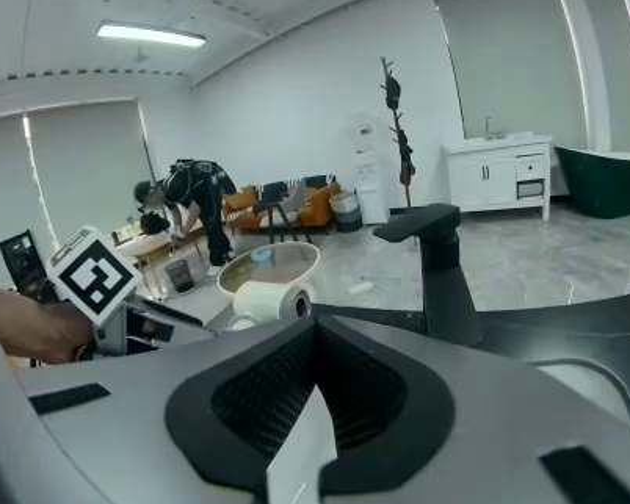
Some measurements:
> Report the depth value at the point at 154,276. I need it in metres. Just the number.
2.363
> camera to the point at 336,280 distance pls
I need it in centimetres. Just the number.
185.8
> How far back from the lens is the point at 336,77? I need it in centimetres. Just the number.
225.4
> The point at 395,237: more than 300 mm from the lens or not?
nope
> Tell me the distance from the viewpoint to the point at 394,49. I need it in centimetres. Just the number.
185.2
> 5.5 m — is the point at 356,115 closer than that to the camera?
yep
